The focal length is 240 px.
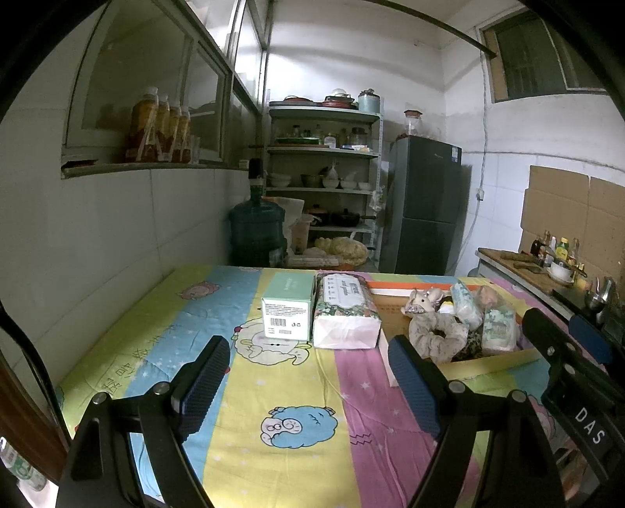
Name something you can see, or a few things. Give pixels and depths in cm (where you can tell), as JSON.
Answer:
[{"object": "shelf rack", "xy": [324, 176], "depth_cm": 200.2}, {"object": "fridge", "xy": [424, 207], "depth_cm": 186.5}, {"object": "colourful cartoon cloth", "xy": [297, 426], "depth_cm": 20.0}, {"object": "scrunchie", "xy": [438, 336], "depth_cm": 29.5}, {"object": "water jug", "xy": [256, 231]}, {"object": "floral tissue pack", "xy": [346, 313], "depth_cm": 29.5}]

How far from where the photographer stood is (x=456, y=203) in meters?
1.859

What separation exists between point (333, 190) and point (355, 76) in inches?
53.69

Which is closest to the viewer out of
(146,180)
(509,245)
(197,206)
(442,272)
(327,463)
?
(327,463)

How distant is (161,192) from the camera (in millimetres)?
481

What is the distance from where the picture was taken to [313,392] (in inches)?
9.59

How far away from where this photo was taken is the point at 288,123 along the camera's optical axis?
199.9 centimetres

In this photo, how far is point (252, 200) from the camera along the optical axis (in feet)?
3.489

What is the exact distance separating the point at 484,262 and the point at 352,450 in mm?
1368

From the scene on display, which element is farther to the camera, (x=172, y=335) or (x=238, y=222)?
(x=238, y=222)

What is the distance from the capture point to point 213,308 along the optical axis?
397 mm

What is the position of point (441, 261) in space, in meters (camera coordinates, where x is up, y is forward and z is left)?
(0.108, 2.112, -1.288)

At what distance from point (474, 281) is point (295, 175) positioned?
1.923 metres

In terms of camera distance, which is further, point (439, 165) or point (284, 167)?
point (284, 167)

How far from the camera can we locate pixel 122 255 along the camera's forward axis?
354 mm

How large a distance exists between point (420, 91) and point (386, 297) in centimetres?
272.9

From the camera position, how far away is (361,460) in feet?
0.531

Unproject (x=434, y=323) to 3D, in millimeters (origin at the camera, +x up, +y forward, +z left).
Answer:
(-77, 323, -188)
